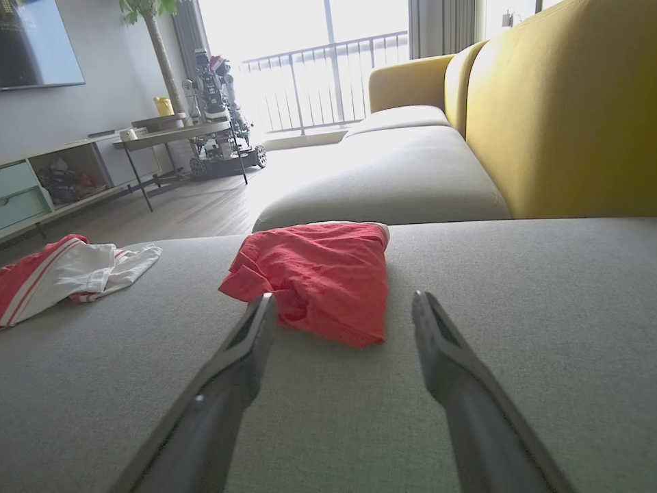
> Work out how far the spot at (212, 424) is from the camera's viewpoint. Use inches.
2.6 inches
> which one is more distant the spot at (165, 344) or the spot at (470, 405)
the spot at (165, 344)
> Measure how far the spot at (41, 379) and the spot at (200, 70) are from each other. Use inches.
122.3 inches
> Along the optical axis, what's the offset from the spot at (41, 379) to the spot at (200, 70), in inches?
101.4 inches
> Depth of the spot at (400, 137) from the viewer, in inches?
54.2 inches
